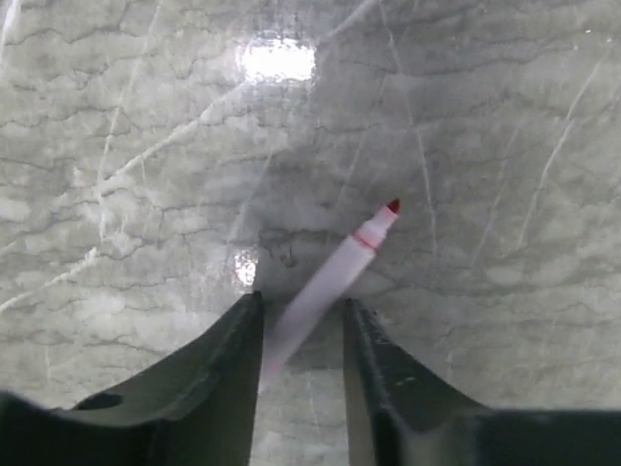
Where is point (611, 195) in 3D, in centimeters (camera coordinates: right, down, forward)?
(8.0, -1.0, 13.6)

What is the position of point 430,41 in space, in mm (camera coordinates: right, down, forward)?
(30, -47, 129)

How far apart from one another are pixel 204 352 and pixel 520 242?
0.300ft

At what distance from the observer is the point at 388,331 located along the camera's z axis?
153mm

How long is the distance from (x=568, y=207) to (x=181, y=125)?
106 mm

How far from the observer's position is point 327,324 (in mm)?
154

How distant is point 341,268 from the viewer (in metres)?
0.148

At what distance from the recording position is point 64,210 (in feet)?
0.497

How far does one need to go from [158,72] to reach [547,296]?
123 mm

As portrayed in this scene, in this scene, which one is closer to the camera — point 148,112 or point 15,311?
point 148,112

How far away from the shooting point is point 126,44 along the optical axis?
13.6cm

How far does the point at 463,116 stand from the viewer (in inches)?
5.26

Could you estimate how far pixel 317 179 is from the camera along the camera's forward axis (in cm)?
14.2

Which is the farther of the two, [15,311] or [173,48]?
[15,311]

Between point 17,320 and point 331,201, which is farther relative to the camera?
point 17,320

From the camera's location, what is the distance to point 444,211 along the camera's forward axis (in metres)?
0.141

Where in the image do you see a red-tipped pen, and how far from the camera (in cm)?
(334, 276), 14.9 cm

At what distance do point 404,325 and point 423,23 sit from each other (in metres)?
0.083
